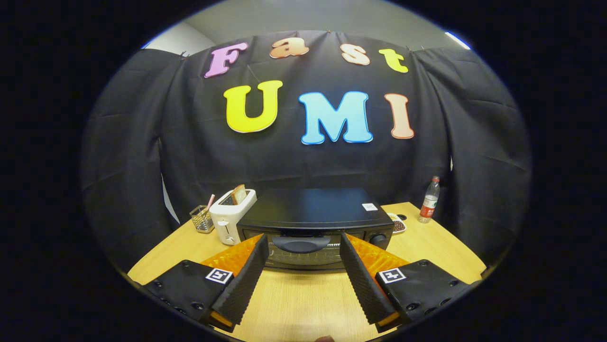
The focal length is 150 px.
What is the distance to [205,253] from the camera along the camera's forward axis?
326 millimetres

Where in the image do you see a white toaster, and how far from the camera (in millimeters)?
(230, 216), 357 millimeters

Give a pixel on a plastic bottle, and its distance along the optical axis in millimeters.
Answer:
[429,201], 458 millimeters

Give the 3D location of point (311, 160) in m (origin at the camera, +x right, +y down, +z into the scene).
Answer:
(0.019, -0.072, 0.750)

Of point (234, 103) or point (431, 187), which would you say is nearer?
point (431, 187)

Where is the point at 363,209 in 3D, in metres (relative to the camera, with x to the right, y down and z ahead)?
(0.129, 0.097, 0.333)

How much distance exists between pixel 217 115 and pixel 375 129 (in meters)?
0.873

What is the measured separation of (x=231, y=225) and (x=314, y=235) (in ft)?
0.822

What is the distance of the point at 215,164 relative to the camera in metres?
0.727

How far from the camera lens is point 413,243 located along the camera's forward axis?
365mm

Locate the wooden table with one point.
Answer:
(303,299)

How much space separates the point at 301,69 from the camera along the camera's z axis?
0.660 meters

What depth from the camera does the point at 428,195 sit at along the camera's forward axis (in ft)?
1.528

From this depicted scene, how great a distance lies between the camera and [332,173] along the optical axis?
0.765 meters

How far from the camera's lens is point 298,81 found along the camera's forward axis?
674mm

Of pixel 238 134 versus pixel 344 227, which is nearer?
pixel 344 227

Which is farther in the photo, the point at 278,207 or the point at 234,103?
the point at 234,103

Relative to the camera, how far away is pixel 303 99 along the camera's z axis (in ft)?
2.274

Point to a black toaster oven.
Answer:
[314,213]

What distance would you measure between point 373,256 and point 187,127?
1.053 metres

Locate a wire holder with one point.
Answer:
(202, 218)

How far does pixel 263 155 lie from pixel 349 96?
22.53 inches
